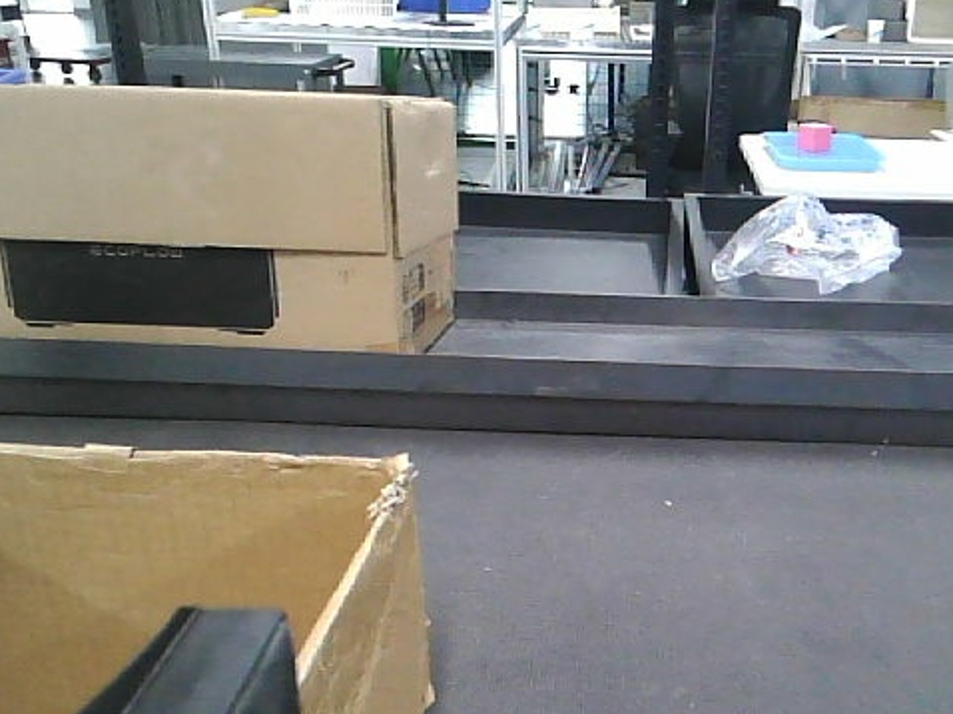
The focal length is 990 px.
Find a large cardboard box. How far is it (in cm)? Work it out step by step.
Location: (268, 220)
Endpoints: (214, 343), (222, 92)
Size in pixels = √((222 − 214)² + (343 − 92)²) = 251 px
Actual size ≈ 23.3 cm
Depth = focal length × actual size ÷ size in pixels = 990 × 23.3 ÷ 251 = 91.9 cm
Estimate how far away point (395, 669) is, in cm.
46.2
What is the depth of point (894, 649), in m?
0.662
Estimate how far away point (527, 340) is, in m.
1.221
